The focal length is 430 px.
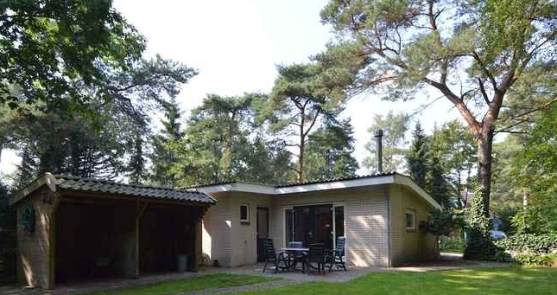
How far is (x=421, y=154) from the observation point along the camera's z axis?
88.2ft

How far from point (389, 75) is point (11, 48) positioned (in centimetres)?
1405

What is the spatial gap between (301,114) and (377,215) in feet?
49.7

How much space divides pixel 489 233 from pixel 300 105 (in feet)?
46.2

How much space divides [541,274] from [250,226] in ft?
27.4

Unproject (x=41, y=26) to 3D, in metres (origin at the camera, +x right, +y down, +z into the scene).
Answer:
(-5.43, -2.76, 9.84)

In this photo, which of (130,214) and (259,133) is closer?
(130,214)

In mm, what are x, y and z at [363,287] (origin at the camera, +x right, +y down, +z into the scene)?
(1697, 2779, 8595)

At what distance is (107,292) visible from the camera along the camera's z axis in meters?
8.46

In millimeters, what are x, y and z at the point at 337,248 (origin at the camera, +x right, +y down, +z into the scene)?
(1688, 2907, 12446)

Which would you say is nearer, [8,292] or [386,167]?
[8,292]

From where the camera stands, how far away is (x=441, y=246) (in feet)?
79.2

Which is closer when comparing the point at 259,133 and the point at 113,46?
the point at 113,46

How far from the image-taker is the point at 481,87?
18.0 m

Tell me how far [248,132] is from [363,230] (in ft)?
62.0

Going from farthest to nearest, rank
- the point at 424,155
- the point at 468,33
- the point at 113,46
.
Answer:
the point at 424,155 → the point at 468,33 → the point at 113,46

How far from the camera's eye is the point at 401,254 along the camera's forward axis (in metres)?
13.1

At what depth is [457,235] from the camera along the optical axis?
28.6 metres

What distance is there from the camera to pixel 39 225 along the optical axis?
9.36 metres

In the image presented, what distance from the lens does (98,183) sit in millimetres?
9784

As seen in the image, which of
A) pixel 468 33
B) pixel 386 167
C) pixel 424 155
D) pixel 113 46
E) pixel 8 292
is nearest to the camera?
pixel 8 292

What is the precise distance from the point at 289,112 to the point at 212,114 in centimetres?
636

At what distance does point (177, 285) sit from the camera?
366 inches
